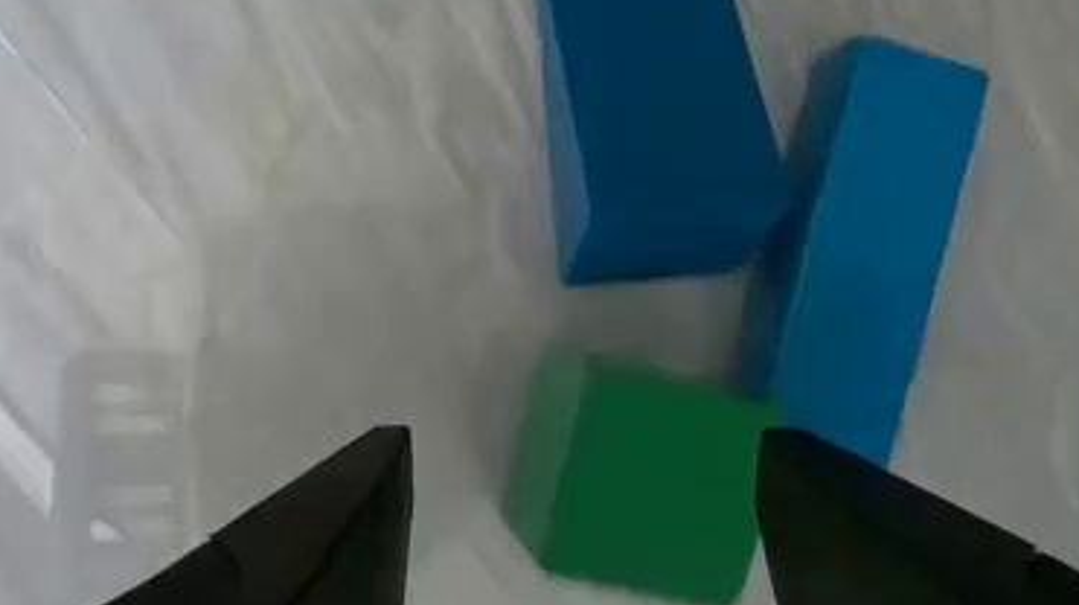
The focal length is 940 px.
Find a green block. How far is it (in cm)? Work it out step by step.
Position in the image: (638, 478)
Edge pixels: (614, 586), (664, 371)
Size in the image = sqrt((664 - 614)^2 + (586 - 371)^2) = 221 px
Actual size ≈ 3.0 cm
Depth = focal length * actual size / size in the image = 940 * 3.0 / 221 = 12.8 cm
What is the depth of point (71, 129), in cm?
14.6
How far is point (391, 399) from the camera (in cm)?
15.4
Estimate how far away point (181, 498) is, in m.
0.150
